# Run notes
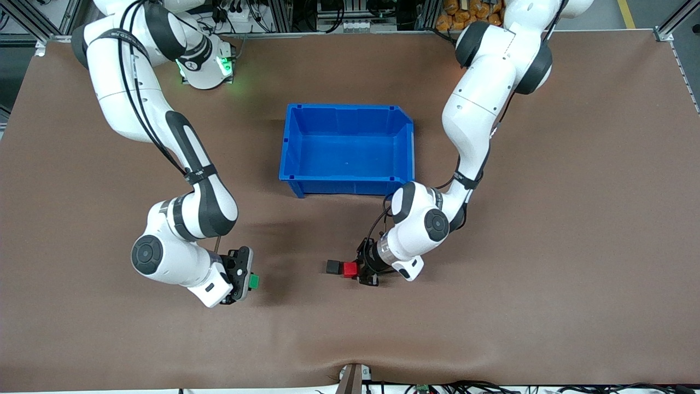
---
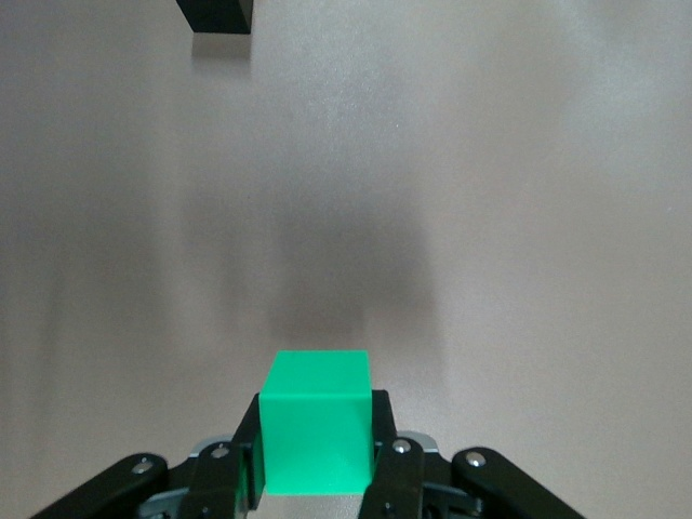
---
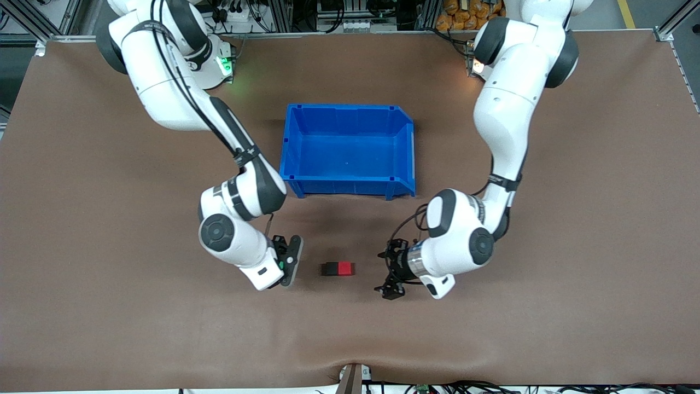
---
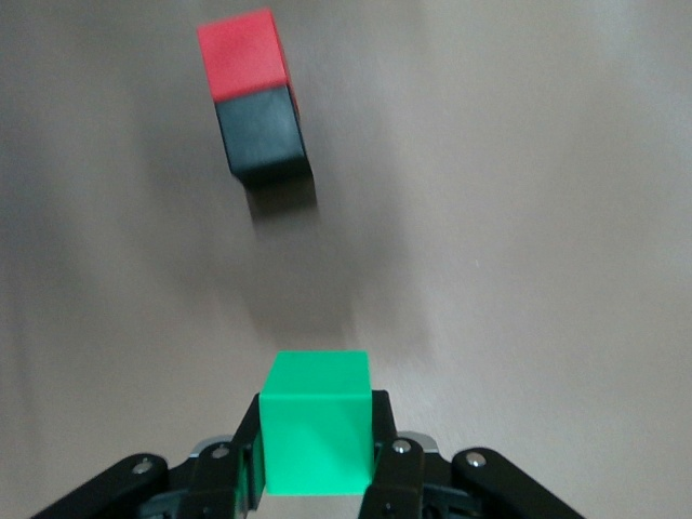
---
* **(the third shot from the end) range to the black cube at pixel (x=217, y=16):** 9.1 inches
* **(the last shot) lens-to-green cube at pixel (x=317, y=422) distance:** 4.9 inches
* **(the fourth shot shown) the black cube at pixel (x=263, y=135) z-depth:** 7.1 inches
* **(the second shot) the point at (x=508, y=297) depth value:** 9.0 inches
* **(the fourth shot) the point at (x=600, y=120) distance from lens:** 8.7 inches
